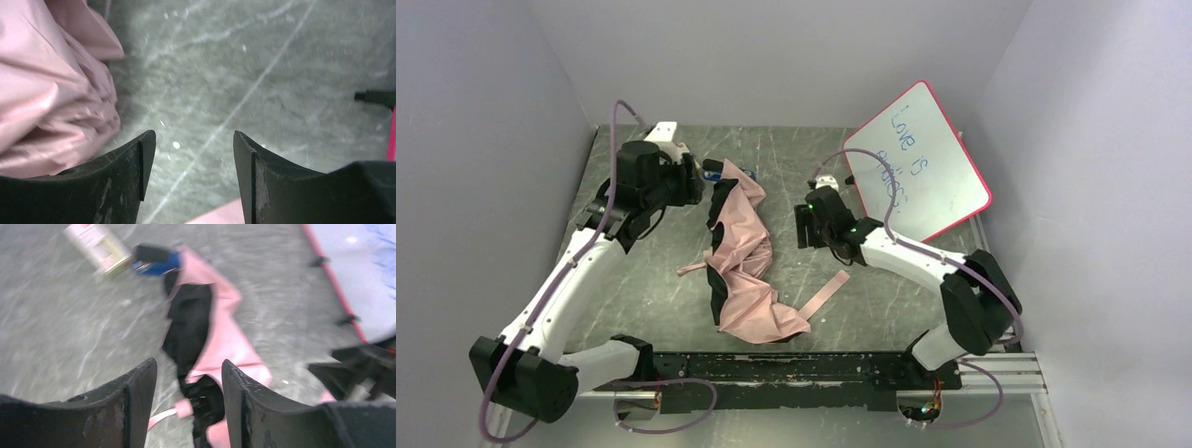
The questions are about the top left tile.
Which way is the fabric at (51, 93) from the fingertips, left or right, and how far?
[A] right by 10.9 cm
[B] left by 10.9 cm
[B]
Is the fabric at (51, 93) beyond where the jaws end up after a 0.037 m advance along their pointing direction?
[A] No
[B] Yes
[A]
